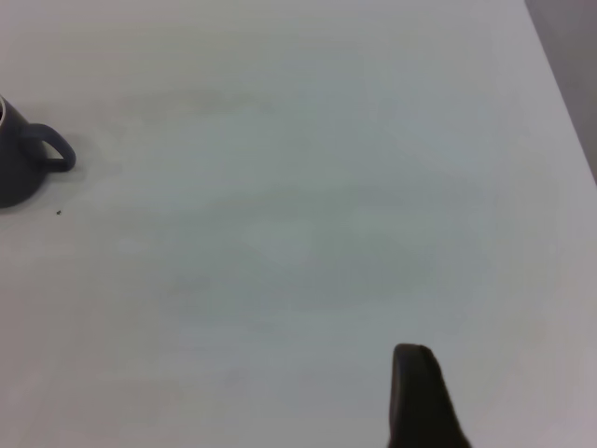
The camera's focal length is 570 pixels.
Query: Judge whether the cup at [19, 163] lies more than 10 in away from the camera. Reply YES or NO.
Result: YES
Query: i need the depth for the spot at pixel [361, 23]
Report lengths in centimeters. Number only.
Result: 67.0
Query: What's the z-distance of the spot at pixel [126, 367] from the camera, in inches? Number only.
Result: 18.7
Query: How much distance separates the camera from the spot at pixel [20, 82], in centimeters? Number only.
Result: 63.2
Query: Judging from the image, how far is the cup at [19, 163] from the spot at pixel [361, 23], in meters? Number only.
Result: 0.404
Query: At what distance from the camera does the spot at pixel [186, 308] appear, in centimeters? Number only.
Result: 50.0
